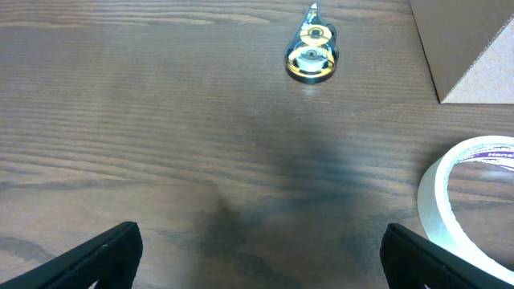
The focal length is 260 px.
the small yellow correction-tape dispenser at <311, 49> span across (cm)	4.6
estimated depth of the small yellow correction-tape dispenser at <311, 49> (cm)	22.7
